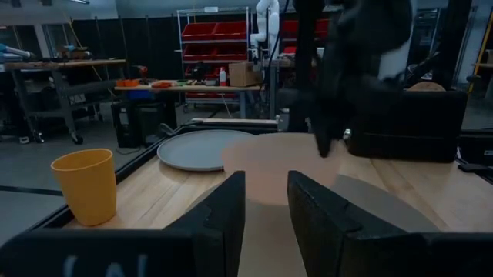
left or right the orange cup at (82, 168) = left
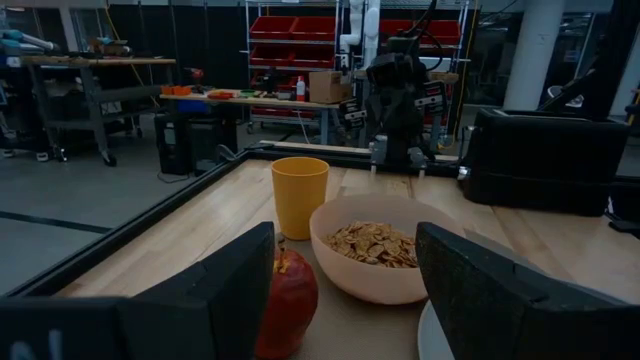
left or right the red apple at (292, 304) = left
